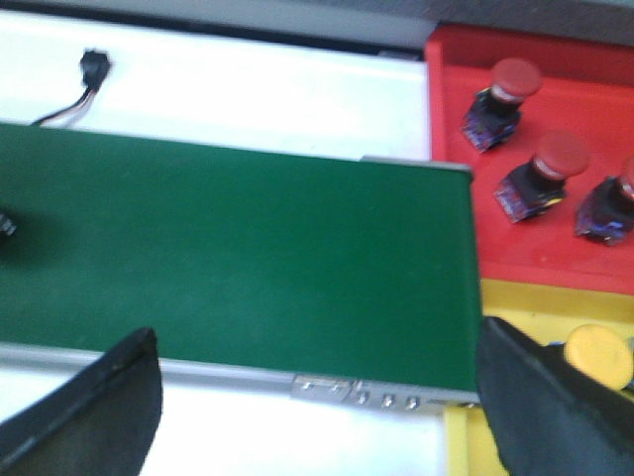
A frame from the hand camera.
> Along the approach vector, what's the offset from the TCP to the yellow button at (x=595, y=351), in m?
~0.139 m
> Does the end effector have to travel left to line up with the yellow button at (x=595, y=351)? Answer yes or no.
No
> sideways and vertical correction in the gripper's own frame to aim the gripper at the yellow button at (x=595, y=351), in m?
Right 0.155 m / down 0.092 m
